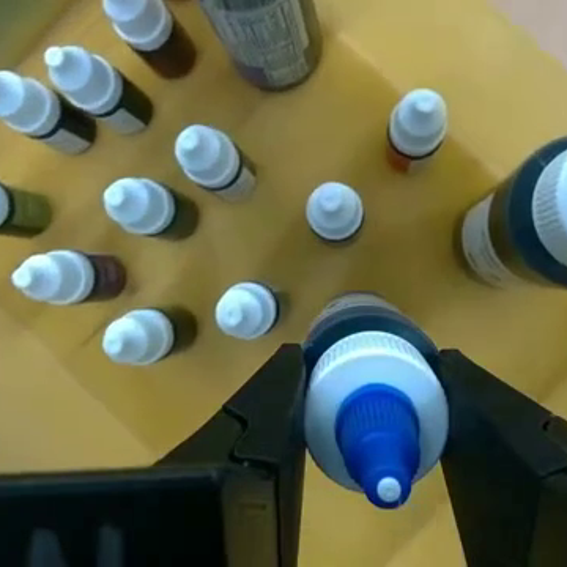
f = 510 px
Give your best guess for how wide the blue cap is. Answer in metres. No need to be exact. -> 0.01 metres.
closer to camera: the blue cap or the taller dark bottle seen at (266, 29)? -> The blue cap.
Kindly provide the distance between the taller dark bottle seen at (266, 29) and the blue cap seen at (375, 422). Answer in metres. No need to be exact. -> 0.12 metres.
